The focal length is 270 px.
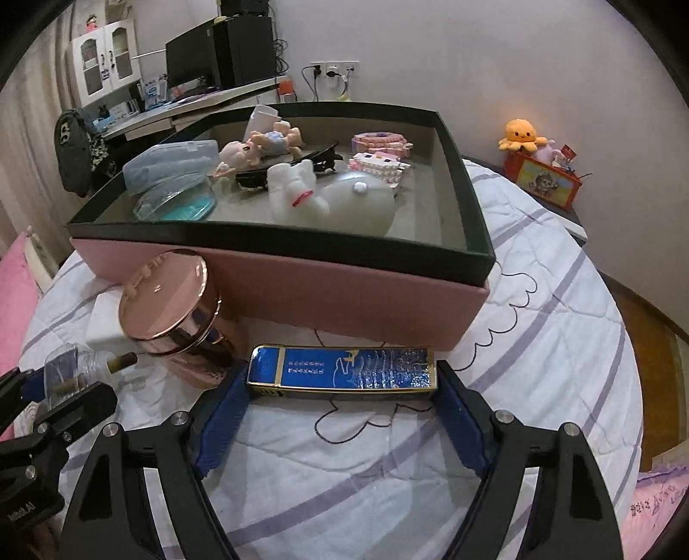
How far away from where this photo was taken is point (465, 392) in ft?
0.28

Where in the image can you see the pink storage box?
[345, 293]

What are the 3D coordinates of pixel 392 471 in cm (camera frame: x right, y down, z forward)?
(2.1, 6.9, 8.7)

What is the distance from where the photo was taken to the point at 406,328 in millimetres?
109

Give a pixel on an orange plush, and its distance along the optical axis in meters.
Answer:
(521, 134), 0.699 meters

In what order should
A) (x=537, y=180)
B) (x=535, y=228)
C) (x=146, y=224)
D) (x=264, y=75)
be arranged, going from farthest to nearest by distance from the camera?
(x=264, y=75)
(x=537, y=180)
(x=535, y=228)
(x=146, y=224)

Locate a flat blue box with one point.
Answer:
(345, 368)

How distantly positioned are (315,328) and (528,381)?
0.11m

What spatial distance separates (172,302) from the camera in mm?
82

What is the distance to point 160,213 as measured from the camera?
0.557ft

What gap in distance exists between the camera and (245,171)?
19.7 cm

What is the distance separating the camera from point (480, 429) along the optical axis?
6.6 cm

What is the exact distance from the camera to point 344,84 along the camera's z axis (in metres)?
0.96

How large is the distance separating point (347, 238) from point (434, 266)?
0.03 m

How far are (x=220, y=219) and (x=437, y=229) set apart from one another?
0.525 feet

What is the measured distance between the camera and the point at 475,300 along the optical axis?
87 mm

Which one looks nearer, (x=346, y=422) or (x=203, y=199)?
(x=346, y=422)

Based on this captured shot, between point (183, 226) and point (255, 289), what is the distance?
4.2cm

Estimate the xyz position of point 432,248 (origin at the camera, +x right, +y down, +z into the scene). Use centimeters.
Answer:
(2.9, -1.5, 7.9)

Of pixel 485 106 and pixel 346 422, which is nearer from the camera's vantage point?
pixel 346 422
